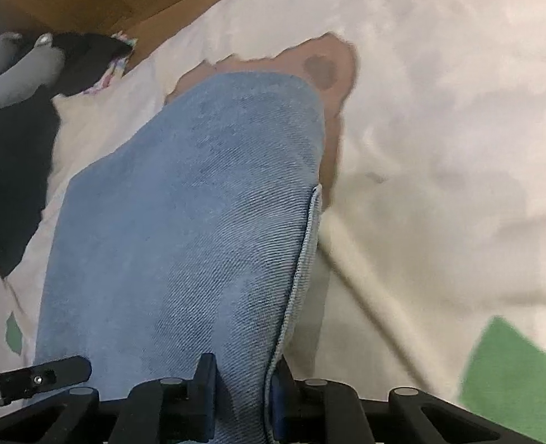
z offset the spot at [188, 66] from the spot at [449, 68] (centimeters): 17.8
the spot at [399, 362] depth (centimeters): 17.9
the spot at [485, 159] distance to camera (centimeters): 18.6
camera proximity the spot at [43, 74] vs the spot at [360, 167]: spot at [360, 167]
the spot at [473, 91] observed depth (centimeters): 20.2
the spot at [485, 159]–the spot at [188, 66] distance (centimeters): 30.3
